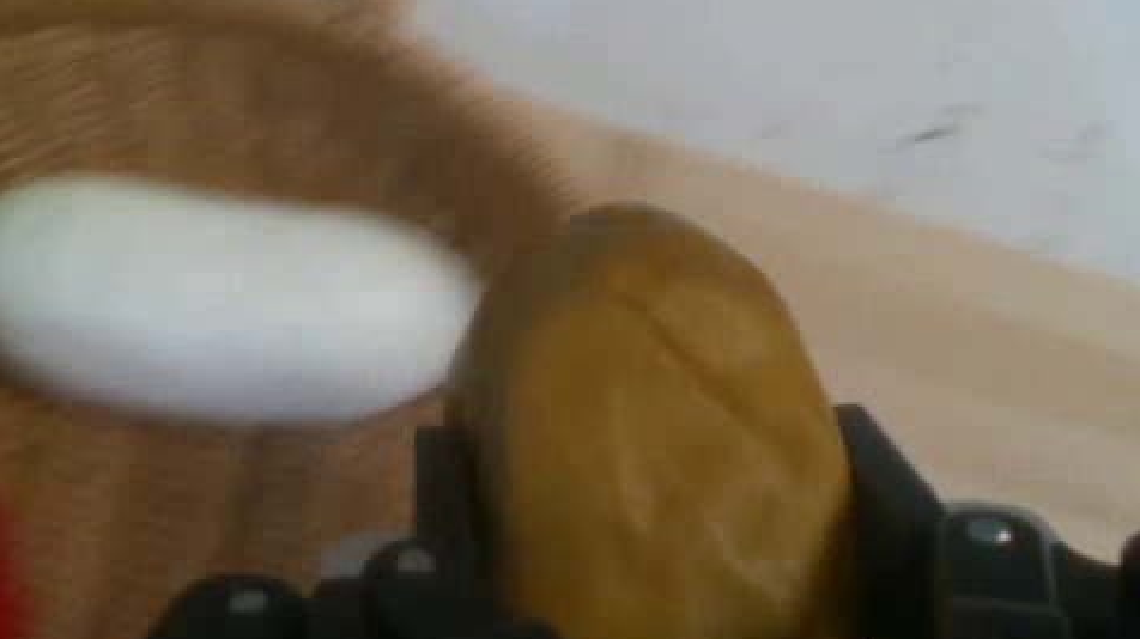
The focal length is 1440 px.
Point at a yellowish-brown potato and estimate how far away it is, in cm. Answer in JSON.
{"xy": [662, 458], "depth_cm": 15.4}
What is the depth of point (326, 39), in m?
0.39
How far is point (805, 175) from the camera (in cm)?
41.2
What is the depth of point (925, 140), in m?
0.41
